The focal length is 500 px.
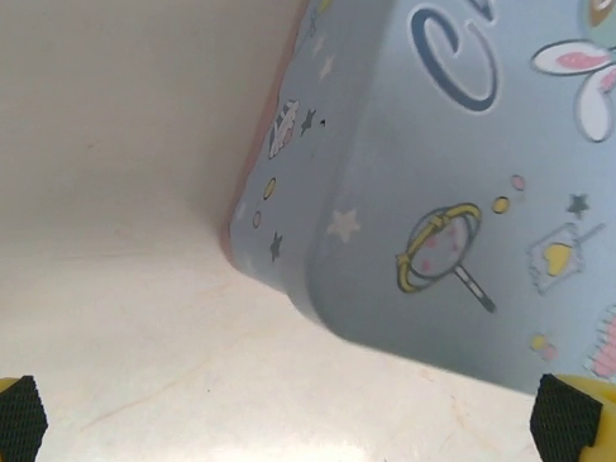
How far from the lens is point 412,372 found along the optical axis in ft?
0.614

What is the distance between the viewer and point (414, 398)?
0.188 meters

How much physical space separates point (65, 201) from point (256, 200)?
0.182 ft

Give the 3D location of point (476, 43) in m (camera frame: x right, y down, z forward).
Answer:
(0.033, -0.037, 0.100)

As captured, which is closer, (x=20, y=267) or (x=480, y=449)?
(x=20, y=267)

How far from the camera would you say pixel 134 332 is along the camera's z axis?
0.148 meters

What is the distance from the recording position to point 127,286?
0.479 feet

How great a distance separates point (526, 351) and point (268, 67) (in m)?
0.111

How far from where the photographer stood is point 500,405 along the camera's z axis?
0.668 feet

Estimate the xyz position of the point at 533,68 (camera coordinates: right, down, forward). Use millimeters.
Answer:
(48, -34, 107)

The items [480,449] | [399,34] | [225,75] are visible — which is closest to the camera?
[399,34]

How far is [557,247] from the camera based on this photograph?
0.111 meters

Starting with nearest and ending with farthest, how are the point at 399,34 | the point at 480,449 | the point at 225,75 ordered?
the point at 399,34
the point at 225,75
the point at 480,449

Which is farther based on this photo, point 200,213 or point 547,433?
point 200,213

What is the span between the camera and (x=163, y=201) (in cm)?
14.9

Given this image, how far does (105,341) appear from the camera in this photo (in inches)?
5.69

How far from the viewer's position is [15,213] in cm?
13.3

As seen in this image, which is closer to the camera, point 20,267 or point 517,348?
point 517,348

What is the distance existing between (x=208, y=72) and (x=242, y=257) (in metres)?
0.060

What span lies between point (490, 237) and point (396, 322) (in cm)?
2.7

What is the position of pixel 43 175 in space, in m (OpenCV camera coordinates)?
(-0.075, -0.016, 0.136)

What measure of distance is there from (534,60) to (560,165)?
23mm
